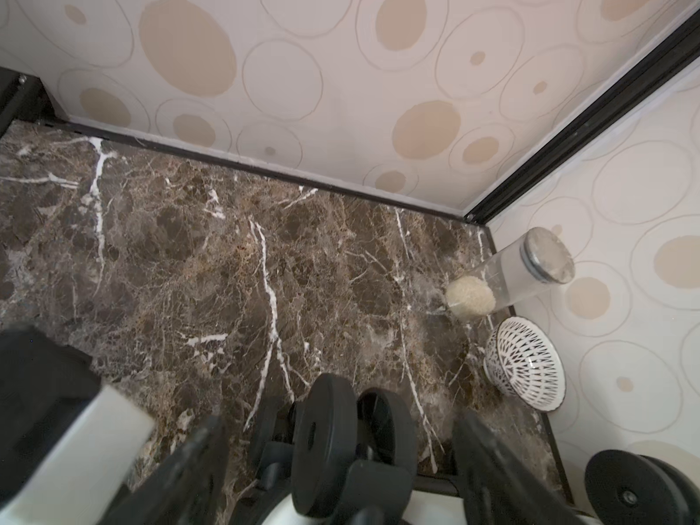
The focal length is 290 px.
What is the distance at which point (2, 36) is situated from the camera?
1.022 feet

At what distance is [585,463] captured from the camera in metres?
0.422

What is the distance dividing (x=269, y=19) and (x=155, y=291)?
0.997 ft

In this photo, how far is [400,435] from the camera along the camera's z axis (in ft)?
0.419

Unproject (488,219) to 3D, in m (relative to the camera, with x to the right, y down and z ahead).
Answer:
(0.282, -0.082, 0.614)

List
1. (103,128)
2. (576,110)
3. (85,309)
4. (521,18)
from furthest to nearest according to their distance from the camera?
(576,110)
(103,128)
(521,18)
(85,309)

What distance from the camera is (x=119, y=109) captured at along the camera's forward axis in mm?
391

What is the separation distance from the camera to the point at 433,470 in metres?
0.342

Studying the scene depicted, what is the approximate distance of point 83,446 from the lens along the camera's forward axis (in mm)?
70

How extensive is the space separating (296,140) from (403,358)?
0.341 m

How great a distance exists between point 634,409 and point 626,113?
14.58 inches

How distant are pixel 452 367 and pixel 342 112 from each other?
371 millimetres

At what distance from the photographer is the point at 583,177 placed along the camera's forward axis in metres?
0.470

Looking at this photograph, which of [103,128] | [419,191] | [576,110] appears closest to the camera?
[103,128]

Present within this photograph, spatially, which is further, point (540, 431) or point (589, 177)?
point (589, 177)

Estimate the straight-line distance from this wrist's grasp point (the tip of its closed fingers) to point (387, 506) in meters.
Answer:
0.045

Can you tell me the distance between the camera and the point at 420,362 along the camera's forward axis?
1.302 feet

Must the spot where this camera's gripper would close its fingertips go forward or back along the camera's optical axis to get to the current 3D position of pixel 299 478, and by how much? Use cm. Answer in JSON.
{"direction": "forward", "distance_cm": 3.8}

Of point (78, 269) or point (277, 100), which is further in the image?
point (277, 100)

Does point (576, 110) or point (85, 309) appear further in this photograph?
point (576, 110)

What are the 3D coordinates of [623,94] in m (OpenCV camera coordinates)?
(0.366, -0.210, 0.406)

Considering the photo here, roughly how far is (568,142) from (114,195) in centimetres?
63.1

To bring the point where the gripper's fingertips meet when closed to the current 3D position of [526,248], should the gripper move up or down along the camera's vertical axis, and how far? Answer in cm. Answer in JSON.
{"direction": "up", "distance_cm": 6.5}

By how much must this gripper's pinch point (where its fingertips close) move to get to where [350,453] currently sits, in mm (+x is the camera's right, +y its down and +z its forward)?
(3, 21, 22)

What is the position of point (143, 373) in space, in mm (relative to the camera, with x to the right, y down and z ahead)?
(-196, 98, 272)

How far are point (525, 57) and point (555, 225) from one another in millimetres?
252

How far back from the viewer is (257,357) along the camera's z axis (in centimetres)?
31.9
